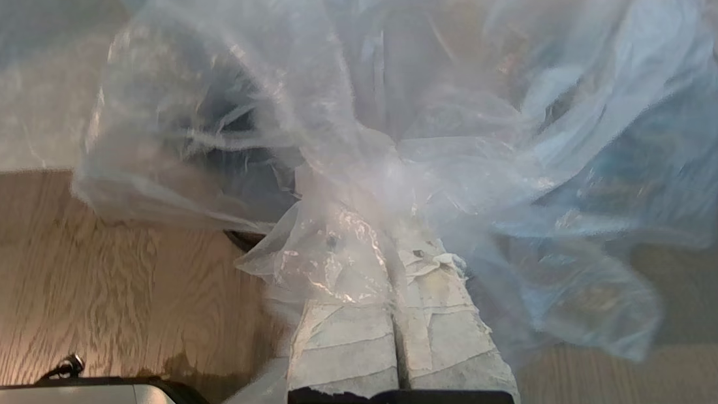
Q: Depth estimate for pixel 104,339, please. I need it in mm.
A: approximately 688 millimeters
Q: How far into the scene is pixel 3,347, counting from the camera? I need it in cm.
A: approximately 68.4 centimeters
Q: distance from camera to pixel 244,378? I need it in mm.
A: approximately 660 millimeters
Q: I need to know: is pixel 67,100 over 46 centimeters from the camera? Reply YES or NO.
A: YES
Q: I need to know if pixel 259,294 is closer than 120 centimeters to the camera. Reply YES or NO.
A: YES
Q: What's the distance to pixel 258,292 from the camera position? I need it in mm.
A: approximately 714 millimeters
